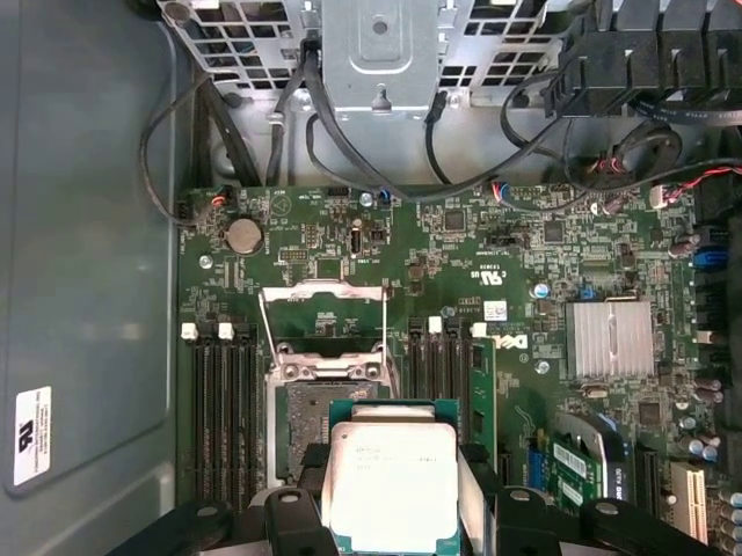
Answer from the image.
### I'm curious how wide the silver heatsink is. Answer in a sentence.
The span of the silver heatsink from edge to edge is 45 millimetres.

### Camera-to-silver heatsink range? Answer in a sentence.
In this image, the depth of the silver heatsink is roughly 253 millimetres.

